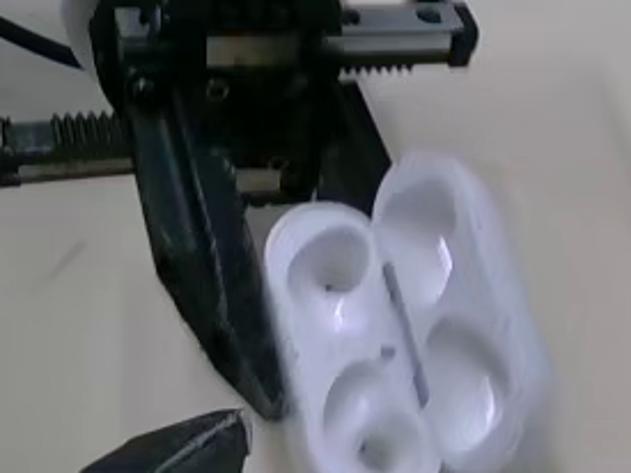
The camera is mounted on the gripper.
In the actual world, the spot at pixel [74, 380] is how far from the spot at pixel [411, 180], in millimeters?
131mm
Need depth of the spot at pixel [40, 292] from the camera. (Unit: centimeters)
27.2cm
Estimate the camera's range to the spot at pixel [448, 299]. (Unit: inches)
5.9in
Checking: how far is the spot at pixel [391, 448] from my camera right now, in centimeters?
13.8cm
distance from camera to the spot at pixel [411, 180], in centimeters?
16.2cm
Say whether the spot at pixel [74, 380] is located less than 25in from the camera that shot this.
yes
